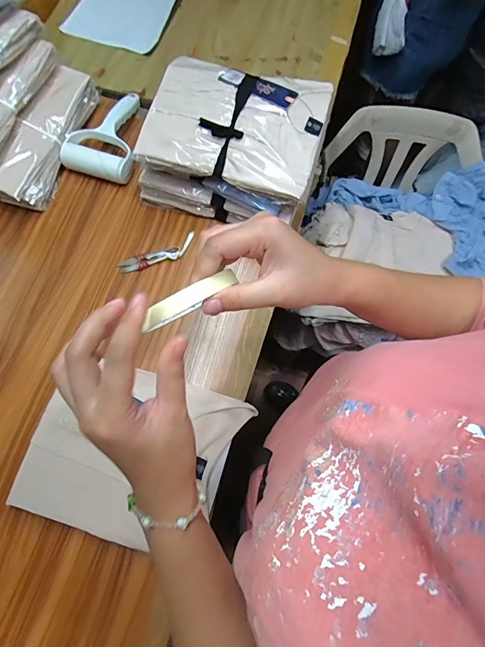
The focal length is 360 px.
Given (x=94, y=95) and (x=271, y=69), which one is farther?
(x=271, y=69)

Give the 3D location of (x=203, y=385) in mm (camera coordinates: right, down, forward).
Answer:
(-58, 93, 537)

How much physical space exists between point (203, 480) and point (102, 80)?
0.758 metres

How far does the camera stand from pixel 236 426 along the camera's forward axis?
49.9 cm

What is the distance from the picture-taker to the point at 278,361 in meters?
1.447

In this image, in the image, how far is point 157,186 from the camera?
589mm

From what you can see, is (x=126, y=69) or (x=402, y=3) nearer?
(x=126, y=69)

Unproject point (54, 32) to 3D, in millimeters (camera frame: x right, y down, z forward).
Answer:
(-382, -592, 747)

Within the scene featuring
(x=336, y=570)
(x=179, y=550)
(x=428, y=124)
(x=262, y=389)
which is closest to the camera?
(x=336, y=570)

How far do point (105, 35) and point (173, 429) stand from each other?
0.861 m

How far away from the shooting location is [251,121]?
0.528 m

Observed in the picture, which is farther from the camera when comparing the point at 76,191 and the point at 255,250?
the point at 76,191

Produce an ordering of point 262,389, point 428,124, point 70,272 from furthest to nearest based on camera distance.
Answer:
point 262,389, point 428,124, point 70,272

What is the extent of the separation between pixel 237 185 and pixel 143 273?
204 millimetres

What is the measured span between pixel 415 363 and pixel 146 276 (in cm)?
44.7

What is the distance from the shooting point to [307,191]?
53.5cm

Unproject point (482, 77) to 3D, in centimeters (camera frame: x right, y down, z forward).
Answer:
(81.7, -83.9, 123.8)

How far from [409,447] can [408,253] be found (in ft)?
2.625

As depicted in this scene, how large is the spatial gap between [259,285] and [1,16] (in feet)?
2.152

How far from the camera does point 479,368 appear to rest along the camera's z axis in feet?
0.732

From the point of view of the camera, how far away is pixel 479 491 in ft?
0.528

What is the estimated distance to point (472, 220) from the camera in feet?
2.997

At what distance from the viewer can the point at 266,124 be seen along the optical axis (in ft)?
1.729
